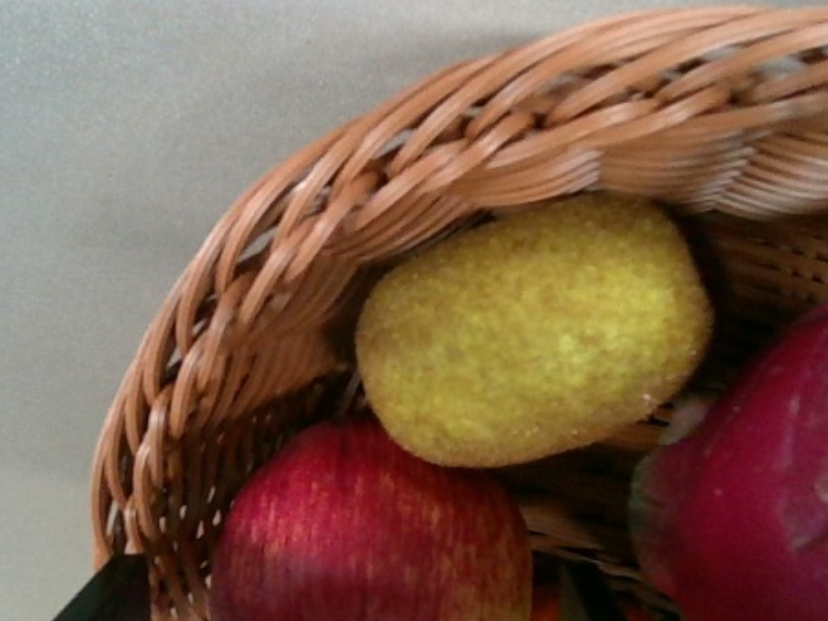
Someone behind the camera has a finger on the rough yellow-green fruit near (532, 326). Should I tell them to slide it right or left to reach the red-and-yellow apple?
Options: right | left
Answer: left
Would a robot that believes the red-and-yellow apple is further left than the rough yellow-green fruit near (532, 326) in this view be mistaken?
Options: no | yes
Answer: no
